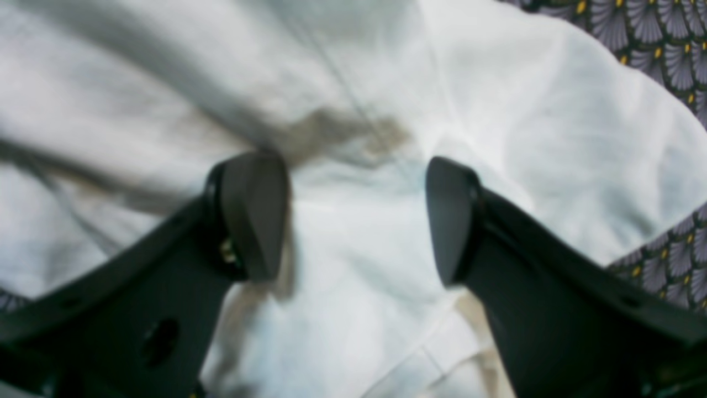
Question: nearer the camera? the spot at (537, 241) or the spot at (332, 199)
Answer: The spot at (537, 241) sits closer.

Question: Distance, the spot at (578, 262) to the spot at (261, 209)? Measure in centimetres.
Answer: That's roughly 7.9 centimeters.

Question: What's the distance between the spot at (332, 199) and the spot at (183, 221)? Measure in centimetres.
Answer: Looks like 5.3 centimeters.

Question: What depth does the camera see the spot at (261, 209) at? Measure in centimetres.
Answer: Its depth is about 8.9 centimeters.

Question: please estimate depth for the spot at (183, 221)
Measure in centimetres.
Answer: It's about 7.5 centimeters away.

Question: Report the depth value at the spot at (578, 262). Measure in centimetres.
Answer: That's 6.1 centimeters.

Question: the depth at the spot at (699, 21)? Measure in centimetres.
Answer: Approximately 14.0 centimeters.

